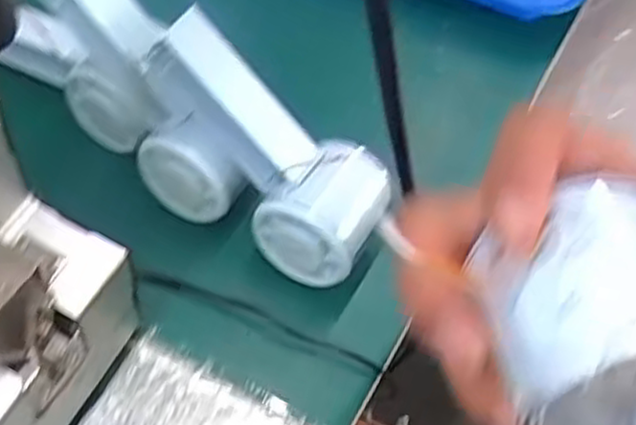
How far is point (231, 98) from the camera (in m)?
0.381
